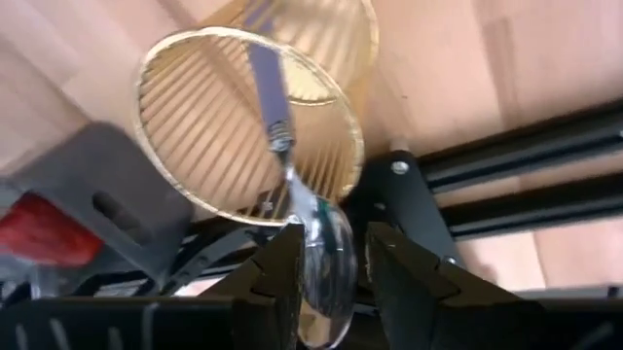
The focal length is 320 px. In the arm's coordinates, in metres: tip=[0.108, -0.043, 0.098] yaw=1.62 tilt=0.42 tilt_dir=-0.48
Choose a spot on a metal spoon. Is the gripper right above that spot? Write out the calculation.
Metal spoon: pixel (277, 126)
Going straight down, the gripper lands at: (366, 89)
Gap right in the image ≈ -0.030 m
Gap up in the image ≈ 0.021 m (measured parallel to the ground, though from here the point appears below the landing spot)
Image right, in the arm's axes = (cos(yaw), sin(yaw)) = (cos(1.62), sin(1.62)) = (-0.049, 0.999)
Image up, in the arm's axes = (-sin(yaw), cos(yaw)) = (-0.999, -0.049)
Move = gap right · image right + gap up · image up = -0.030 · (-0.049, 0.999) + 0.021 · (-0.999, -0.049) = (-0.020, -0.031) m
New position = tip + move = (0.108, -0.043) + (-0.020, -0.031) = (0.088, -0.074) m
Distance to move = √((-0.020)² + (-0.031)²) = 0.037 m
Lined up (within 0.02 m)? 0.037 ≥ 0.02, so no
